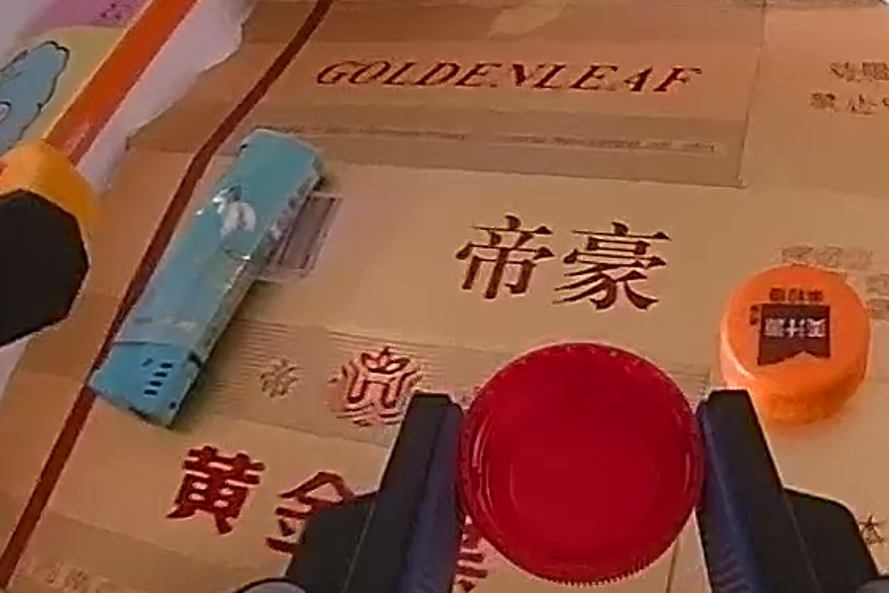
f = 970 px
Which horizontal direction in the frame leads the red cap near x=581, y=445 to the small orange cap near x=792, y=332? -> right
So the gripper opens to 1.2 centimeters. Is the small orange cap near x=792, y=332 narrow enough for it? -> no
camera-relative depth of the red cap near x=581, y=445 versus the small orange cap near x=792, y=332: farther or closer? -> closer
